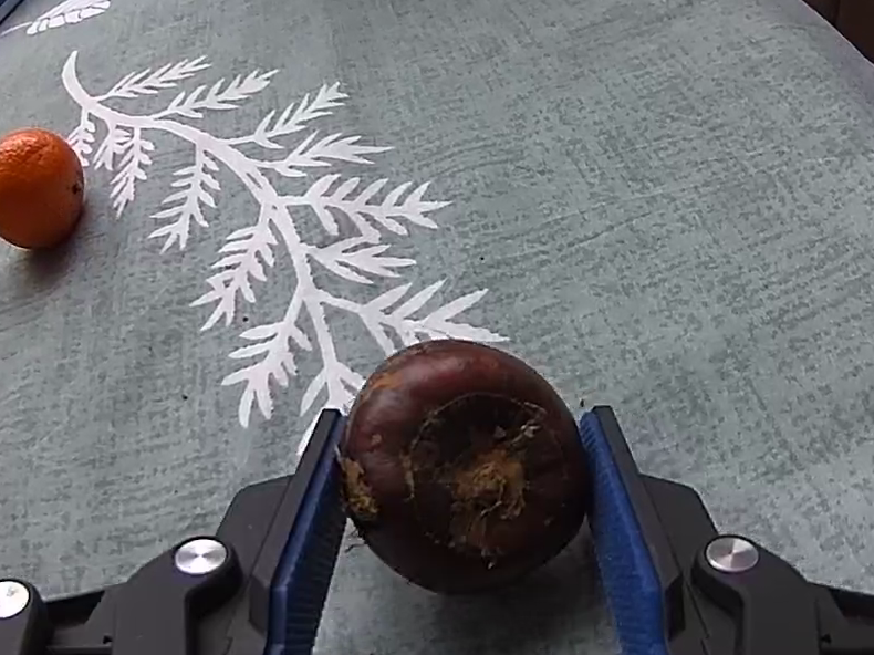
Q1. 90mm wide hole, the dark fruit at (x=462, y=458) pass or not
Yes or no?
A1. yes

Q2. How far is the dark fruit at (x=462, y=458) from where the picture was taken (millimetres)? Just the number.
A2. 101

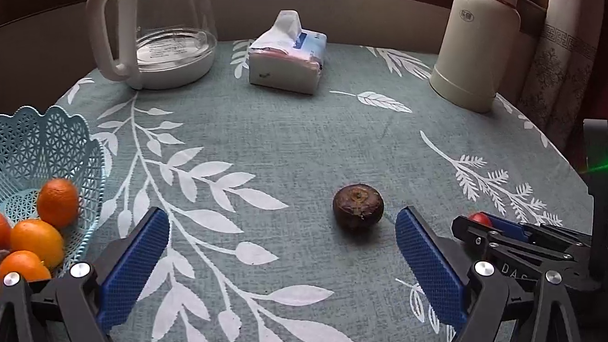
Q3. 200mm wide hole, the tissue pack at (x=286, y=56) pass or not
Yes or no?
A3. yes

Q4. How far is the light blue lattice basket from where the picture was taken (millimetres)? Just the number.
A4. 198

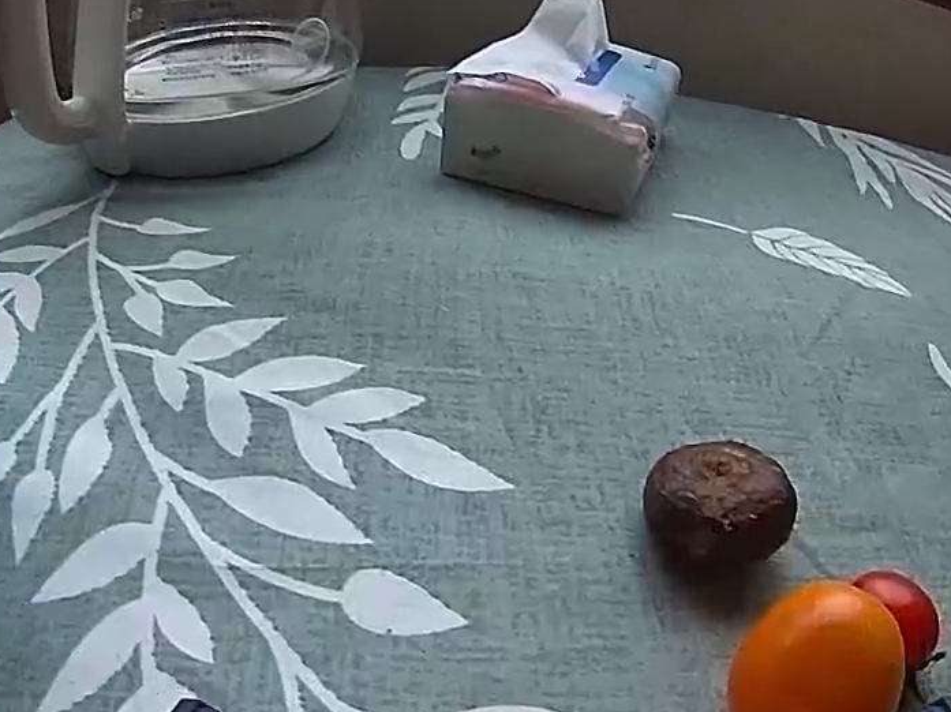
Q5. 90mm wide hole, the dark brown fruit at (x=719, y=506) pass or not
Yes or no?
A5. yes

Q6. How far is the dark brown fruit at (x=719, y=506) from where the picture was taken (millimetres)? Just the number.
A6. 203

